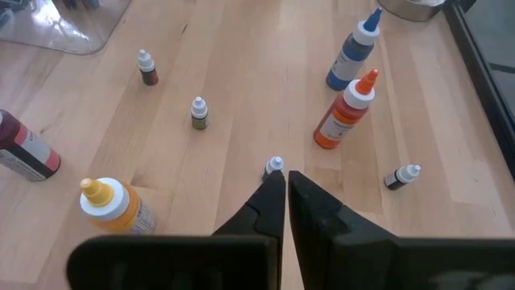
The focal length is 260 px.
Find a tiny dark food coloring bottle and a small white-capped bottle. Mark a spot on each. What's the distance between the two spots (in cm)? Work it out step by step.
Tiny dark food coloring bottle: pixel (405, 174), depth: about 28.8 cm
Small white-capped bottle: pixel (199, 107), depth: about 28.7 cm
Difference across the image: about 23.9 cm
Depth difference = 28.8 - 28.7 = 0.1 cm
Straight-line distance = sqrt(difference across the image^2 + depth difference^2) = sqrt(23.9^2 + 0.1^2) = 23.9 cm
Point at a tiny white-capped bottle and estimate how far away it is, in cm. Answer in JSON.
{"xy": [276, 162], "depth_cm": 26.3}
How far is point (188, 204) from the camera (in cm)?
27.3
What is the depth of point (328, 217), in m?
0.069
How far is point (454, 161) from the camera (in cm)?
34.8
